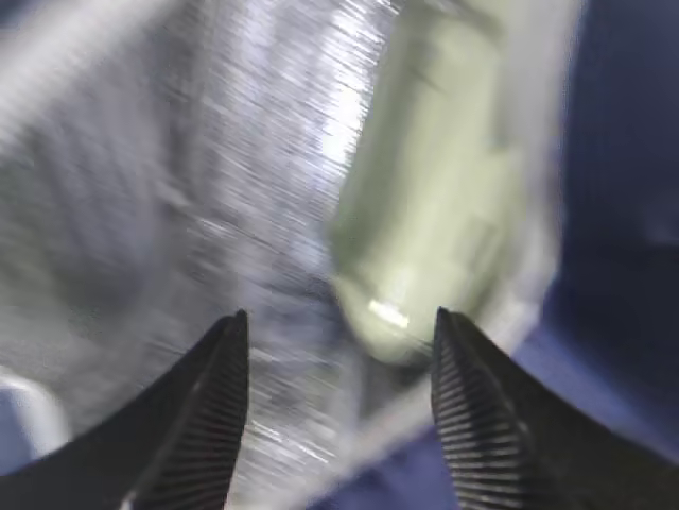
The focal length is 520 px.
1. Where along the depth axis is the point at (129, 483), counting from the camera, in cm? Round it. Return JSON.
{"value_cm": 6}
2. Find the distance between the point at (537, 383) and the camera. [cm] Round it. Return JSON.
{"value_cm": 9}
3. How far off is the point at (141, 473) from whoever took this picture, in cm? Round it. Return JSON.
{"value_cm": 6}
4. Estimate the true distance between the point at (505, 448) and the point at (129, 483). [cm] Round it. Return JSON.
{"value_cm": 5}
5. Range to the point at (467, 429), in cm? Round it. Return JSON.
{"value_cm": 9}
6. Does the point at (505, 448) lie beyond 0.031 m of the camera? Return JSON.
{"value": true}
